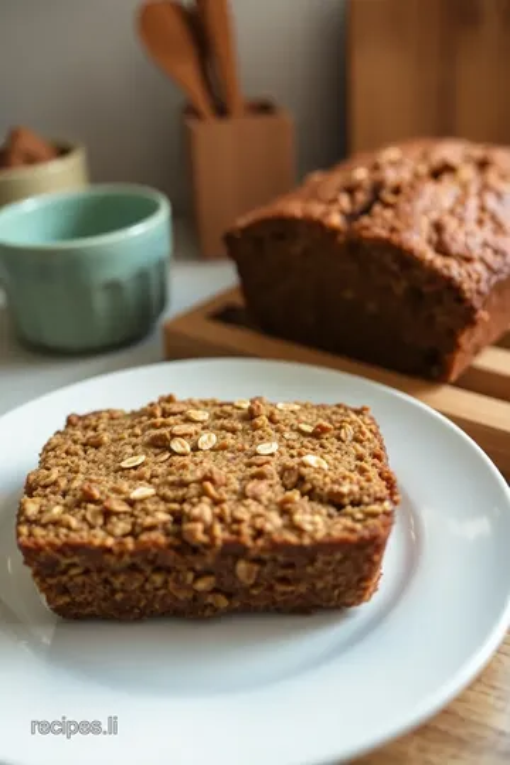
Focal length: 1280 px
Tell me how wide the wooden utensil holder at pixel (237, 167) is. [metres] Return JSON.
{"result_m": 0.10}
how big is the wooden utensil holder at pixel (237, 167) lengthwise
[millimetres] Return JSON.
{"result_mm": 140}
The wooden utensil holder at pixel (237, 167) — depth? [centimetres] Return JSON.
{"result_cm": 109}
